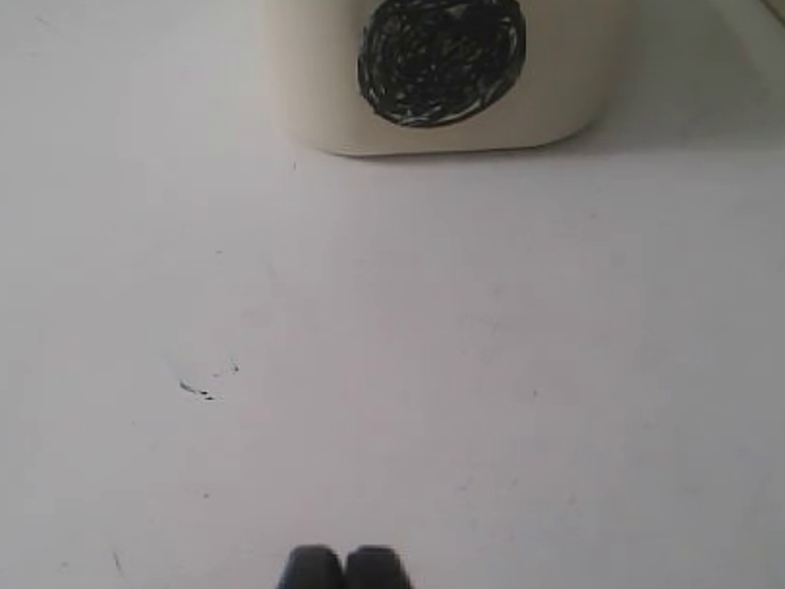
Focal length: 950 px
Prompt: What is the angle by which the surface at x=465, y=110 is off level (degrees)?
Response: 83

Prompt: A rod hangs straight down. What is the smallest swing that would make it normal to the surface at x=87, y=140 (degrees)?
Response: 0

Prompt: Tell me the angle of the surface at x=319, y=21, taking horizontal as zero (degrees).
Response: 79

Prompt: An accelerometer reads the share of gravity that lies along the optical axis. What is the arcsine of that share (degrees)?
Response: 39

